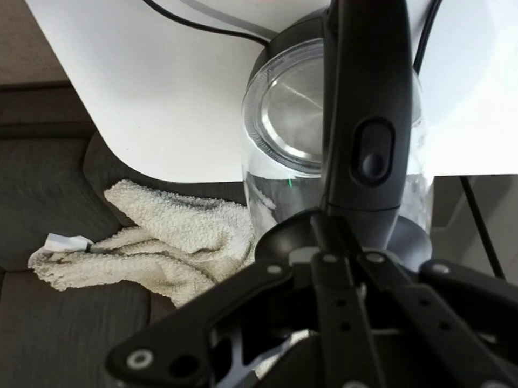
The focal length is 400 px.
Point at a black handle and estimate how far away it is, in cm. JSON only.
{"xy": [367, 116], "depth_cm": 19.7}
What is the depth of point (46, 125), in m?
1.122
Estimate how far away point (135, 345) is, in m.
0.088
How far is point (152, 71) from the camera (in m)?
0.398
